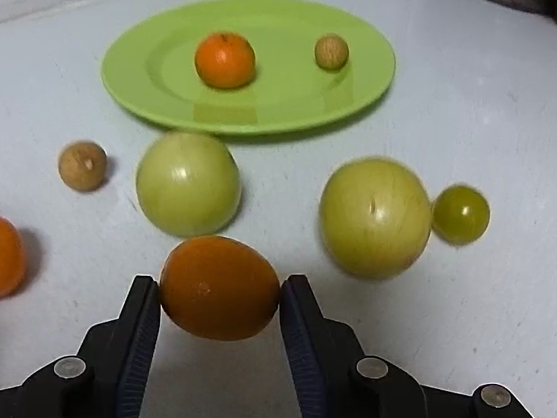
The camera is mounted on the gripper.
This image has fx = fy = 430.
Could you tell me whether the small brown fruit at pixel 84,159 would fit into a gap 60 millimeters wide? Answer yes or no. yes
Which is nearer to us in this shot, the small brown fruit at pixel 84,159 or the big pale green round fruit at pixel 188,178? The big pale green round fruit is nearer the lens.
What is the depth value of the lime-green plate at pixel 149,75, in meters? Close to 0.307 meters.
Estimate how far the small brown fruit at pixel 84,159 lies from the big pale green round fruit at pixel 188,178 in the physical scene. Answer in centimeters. Close to 7.2 centimeters.
